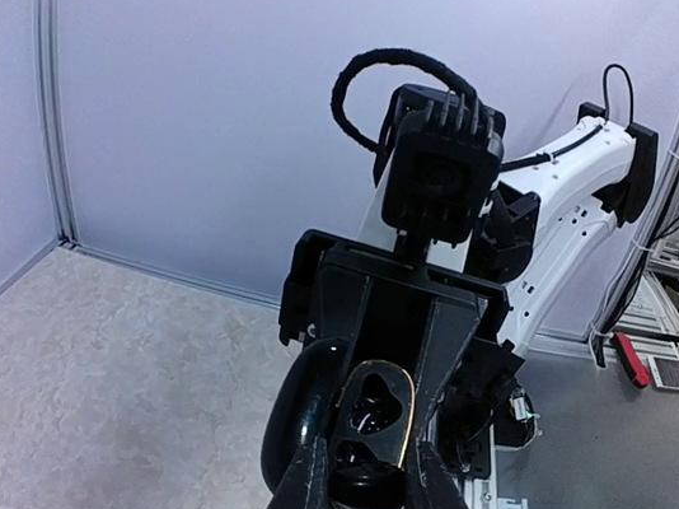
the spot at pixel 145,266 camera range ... 79 centimeters
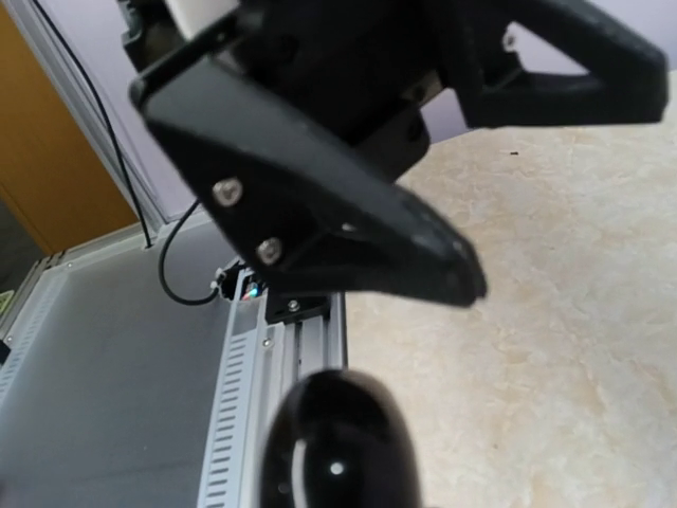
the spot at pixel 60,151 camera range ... 133 centimeters
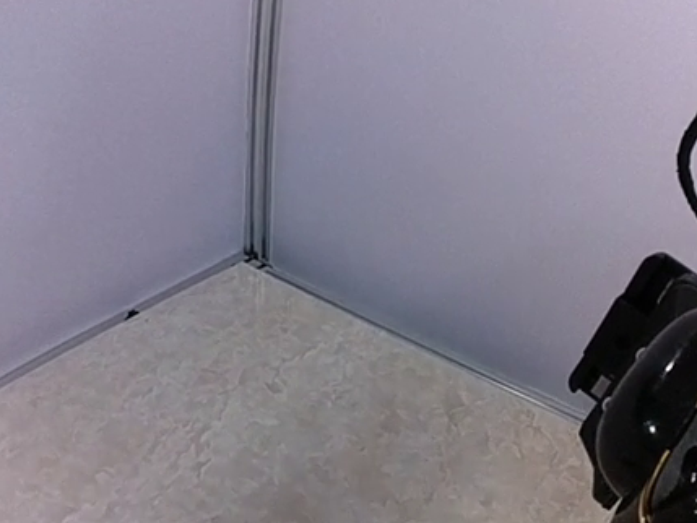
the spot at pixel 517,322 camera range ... 71 centimeters
